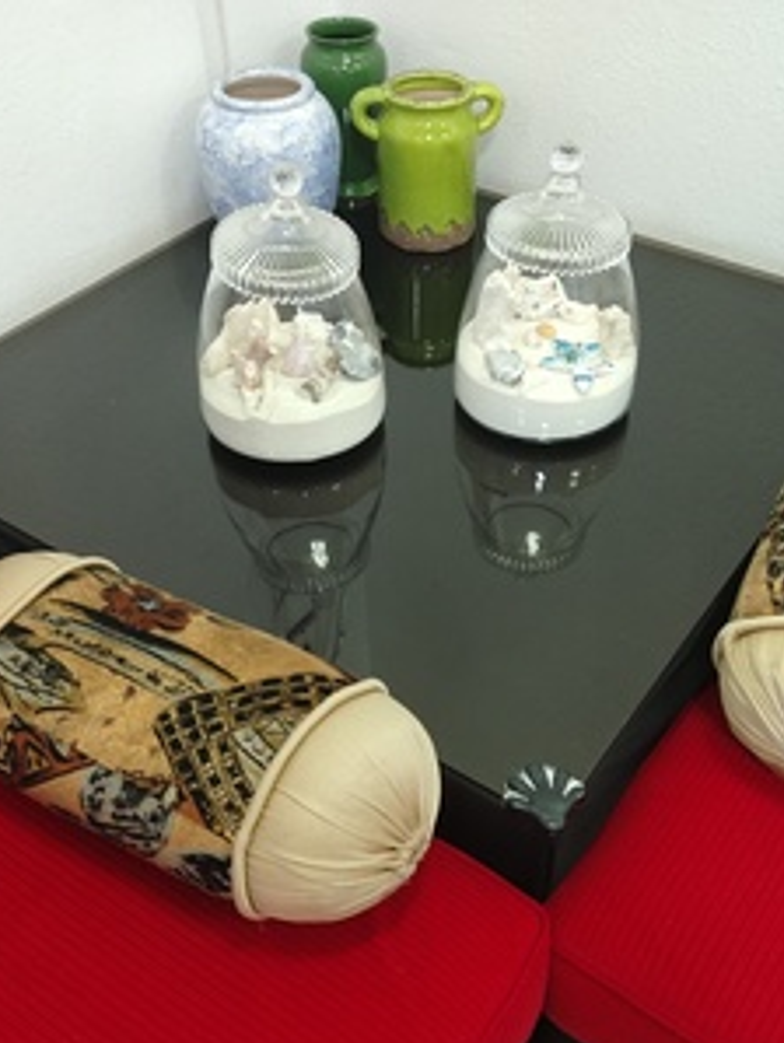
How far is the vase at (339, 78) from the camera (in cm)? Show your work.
Edges: (323, 17), (374, 197)
True size ~ 26.3 cm
Size in pixels = sqrt((374 - 323)**2 + (197 - 17)**2) = 187 px
Focal length ~ 1110 px
Depth = focal length * true size / size in pixels = 1110 * 26.3 / 187 = 156.1 cm
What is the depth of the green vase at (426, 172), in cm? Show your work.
Edges: (426, 71), (426, 253)
True size ~ 24.1 cm
Size in pixels = 253 - 71 = 182 px
Depth = focal length * true size / size in pixels = 1110 * 24.1 / 182 = 147.0 cm
